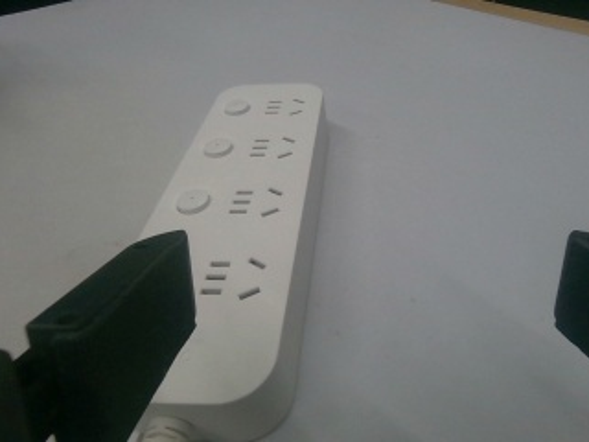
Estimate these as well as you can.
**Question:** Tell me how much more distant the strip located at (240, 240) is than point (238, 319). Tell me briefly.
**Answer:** 26 mm more distance.

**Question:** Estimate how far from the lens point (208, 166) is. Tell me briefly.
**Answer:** Depth: 203 mm.

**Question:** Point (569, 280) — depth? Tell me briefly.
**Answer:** 81 mm.

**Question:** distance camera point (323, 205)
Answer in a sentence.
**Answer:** It's about 220 mm away.

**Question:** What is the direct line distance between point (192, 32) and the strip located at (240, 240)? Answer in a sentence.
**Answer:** They're about 363 mm apart.

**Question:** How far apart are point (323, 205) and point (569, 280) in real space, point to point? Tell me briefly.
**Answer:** Around 147 mm, point to point.

